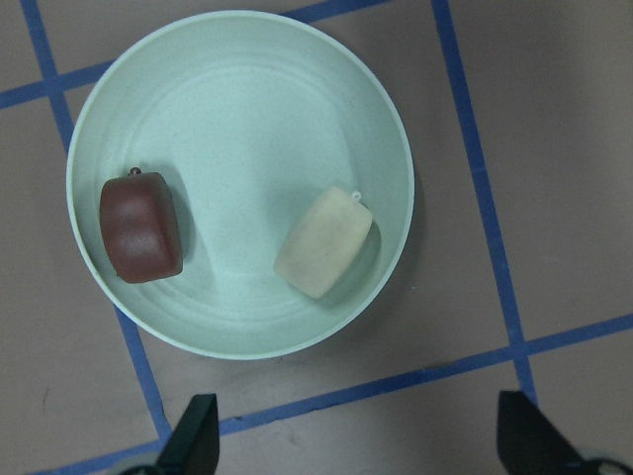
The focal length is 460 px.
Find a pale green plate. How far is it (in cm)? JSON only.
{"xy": [251, 109], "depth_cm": 27.8}
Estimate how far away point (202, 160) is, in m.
0.281
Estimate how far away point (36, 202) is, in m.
0.286
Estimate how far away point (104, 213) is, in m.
0.247
